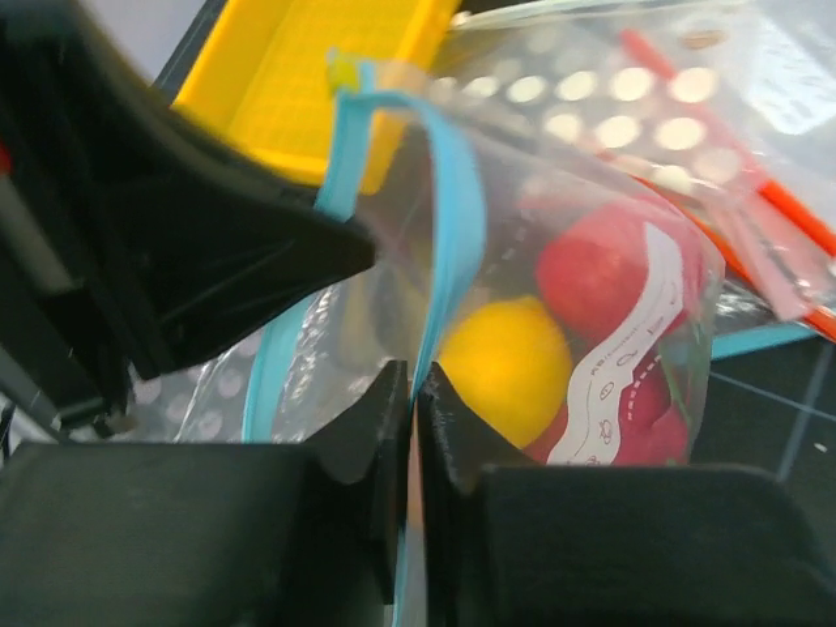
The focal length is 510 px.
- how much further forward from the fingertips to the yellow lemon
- approximately 61 mm
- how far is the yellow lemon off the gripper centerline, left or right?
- 45 mm right
